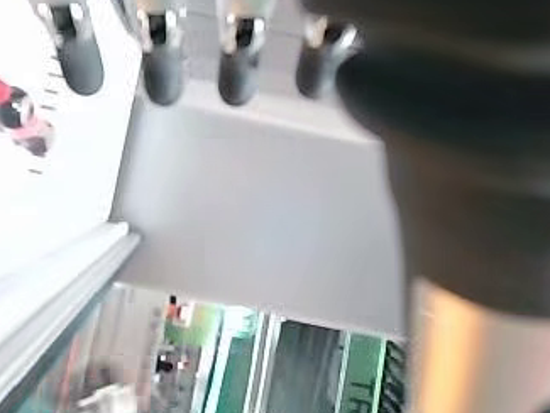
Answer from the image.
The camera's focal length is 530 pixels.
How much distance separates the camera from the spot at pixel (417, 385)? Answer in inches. 3.5 in.
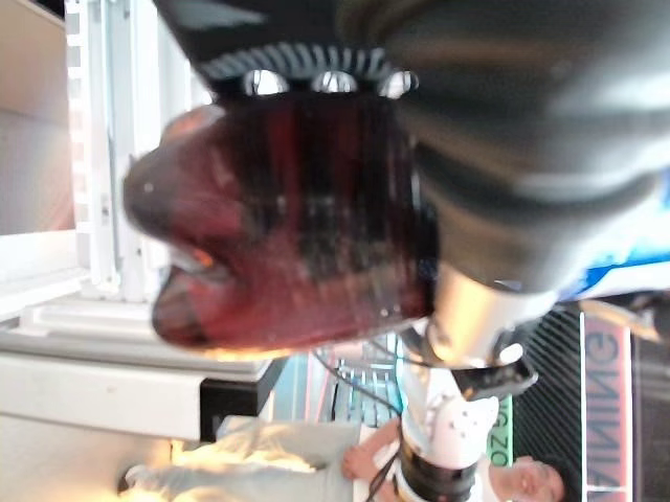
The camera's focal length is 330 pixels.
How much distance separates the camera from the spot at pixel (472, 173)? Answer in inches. 2.4 in.
